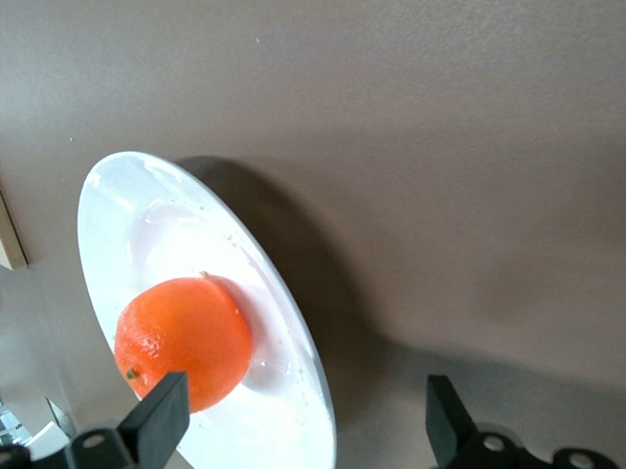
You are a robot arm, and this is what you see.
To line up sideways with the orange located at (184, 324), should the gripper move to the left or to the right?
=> left
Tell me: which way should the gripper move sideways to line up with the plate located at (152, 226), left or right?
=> left
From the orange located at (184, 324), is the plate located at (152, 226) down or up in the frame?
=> up
